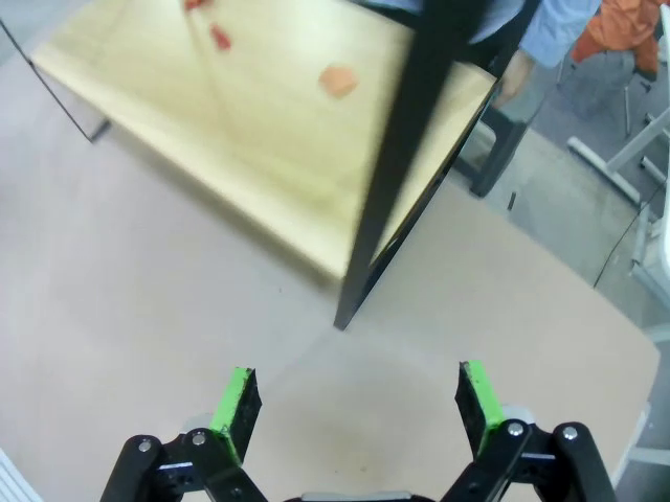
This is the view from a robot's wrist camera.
For this image, is the black leg at (403, 157) less than 6.7 inches away from the camera?
Options: Yes | No
Yes
Which one's further back, the surface at (267, 18) or the surface at (253, 254)?
Options: the surface at (267, 18) | the surface at (253, 254)
the surface at (253, 254)
how far is it the black leg at (403, 157) to the surface at (275, 143)
Options: 0.8 inches | 3.2 inches | 1.5 inches | 6.5 inches
6.5 inches
Find the distance between the surface at (334, 27) and the camera.
Options: 3.4 inches | 5.9 inches | 10.3 inches
10.3 inches
How do the surface at (275, 143) and the surface at (633, 134) compare, which is closer to the camera?
Options: the surface at (633, 134) | the surface at (275, 143)
the surface at (275, 143)
Give the depth of the surface at (561, 294) relative to the camera.
Options: 14.8 inches | 27.6 inches
14.8 inches
